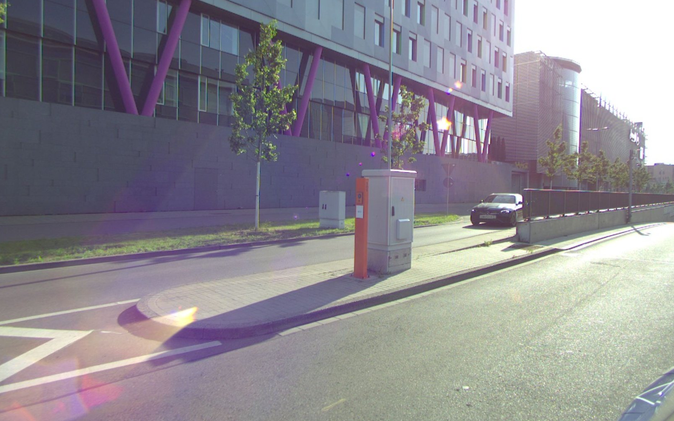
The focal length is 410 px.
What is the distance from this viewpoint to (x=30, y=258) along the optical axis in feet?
26.8

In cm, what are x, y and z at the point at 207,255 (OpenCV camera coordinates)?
(-303, 100, 955)

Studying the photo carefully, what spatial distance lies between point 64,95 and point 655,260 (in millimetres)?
23409

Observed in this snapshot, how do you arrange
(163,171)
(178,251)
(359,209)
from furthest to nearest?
(163,171)
(178,251)
(359,209)

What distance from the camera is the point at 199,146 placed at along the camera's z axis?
2350cm

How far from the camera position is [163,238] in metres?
11.9

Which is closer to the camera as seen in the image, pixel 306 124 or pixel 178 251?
pixel 178 251

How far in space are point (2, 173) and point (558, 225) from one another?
22258 mm

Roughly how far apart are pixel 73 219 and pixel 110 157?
4.98m

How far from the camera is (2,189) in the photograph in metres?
16.8

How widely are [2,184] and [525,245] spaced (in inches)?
791

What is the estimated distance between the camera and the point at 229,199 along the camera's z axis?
82.7 ft

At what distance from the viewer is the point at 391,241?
24.1ft

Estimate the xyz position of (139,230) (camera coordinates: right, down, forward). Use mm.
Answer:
(-6296, 616, 12936)

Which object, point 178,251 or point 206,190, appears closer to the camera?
point 178,251

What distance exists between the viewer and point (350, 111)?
123 ft

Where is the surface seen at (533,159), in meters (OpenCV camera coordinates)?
(31.64, -7.93, 68.45)

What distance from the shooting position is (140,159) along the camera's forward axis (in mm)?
21041

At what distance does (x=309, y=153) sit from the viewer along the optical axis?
1183 inches

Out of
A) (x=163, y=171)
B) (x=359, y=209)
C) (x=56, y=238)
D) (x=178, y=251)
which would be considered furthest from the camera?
(x=163, y=171)

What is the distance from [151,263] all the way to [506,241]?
9.64 meters

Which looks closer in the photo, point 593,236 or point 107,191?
point 593,236

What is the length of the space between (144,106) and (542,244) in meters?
19.4
